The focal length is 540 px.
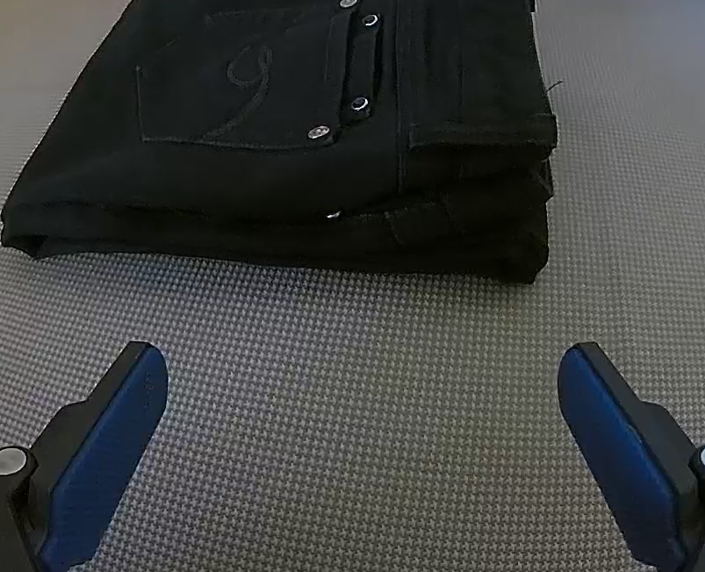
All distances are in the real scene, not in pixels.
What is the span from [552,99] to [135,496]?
287 millimetres

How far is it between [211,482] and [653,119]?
29.4 centimetres

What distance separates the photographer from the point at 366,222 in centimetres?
20.7

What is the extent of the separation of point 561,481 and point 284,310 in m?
0.126

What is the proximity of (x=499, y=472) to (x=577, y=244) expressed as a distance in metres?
0.109

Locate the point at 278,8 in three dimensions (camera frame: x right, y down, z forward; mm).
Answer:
(-45, -164, 291)

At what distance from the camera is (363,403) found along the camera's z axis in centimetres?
19.7

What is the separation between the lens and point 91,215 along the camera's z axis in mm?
217

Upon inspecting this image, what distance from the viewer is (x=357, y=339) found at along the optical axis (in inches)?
8.31

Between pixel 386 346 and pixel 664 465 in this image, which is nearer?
pixel 664 465

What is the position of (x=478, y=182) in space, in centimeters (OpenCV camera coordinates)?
(4.7, -3.8, 19.8)

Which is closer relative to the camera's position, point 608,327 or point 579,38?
point 608,327

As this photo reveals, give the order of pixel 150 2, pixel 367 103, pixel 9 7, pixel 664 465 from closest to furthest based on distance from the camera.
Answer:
1. pixel 664 465
2. pixel 367 103
3. pixel 150 2
4. pixel 9 7

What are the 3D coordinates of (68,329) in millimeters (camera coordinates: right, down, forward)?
(-126, 23, 219)

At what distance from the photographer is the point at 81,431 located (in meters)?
0.083

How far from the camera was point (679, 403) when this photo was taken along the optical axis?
18.4 cm

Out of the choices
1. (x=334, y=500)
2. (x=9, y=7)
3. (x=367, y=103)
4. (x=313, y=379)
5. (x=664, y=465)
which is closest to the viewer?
(x=664, y=465)

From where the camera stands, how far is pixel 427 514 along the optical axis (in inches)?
6.82

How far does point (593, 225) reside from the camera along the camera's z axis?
9.18 inches

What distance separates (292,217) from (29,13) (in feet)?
1.310

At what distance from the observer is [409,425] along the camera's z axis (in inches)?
7.53

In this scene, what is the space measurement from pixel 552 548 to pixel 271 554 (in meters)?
0.094

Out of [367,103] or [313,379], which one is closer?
[313,379]
